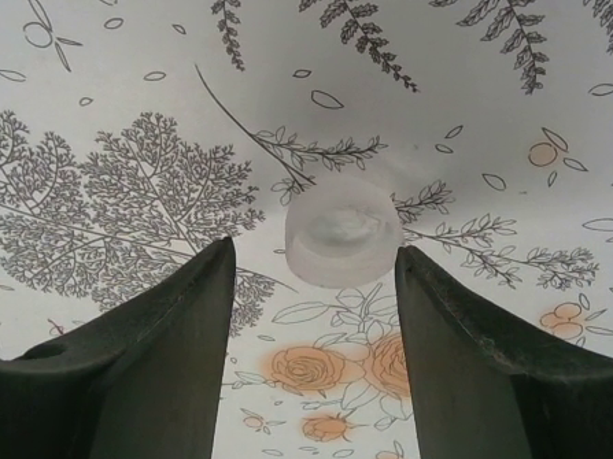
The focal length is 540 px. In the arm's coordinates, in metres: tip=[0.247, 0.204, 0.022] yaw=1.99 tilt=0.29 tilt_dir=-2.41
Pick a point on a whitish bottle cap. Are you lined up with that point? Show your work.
Whitish bottle cap: pixel (342, 234)
Where the gripper would land: (319, 225)
Gap right in the picture ≈ 0.007 m
Gap up in the picture ≈ -0.003 m
Picture right, in the arm's axes = (cos(yaw), sin(yaw)) = (cos(1.99), sin(1.99)) = (-0.407, 0.913)
Picture up, in the arm's axes = (-sin(yaw), cos(yaw)) = (-0.913, -0.407)
Move = gap right × picture right + gap up × picture up = 0.007 × (-0.407, 0.913) + (-0.003) × (-0.913, -0.407) = (0.000, 0.008) m
New position = tip + move = (0.247, 0.204) + (0.000, 0.008) = (0.247, 0.212) m
Distance to move = √(0.000² + 0.008²) = 0.008 m
Lined up (within 0.02 m)? 0.008 < 0.02, so yes
